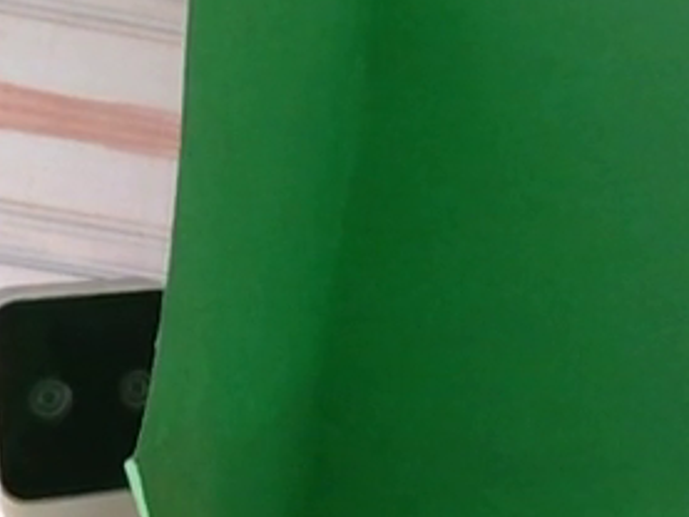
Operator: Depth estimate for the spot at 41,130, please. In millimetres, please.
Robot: About 727 millimetres.
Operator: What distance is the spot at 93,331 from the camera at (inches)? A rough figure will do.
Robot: About 8 inches.
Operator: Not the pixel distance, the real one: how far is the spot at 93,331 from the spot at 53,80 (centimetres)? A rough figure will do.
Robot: About 58 centimetres.
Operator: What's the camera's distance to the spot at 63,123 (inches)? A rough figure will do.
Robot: About 29 inches.
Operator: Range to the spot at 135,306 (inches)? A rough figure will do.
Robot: About 8 inches.
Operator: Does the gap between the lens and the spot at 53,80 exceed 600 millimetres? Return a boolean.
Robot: True
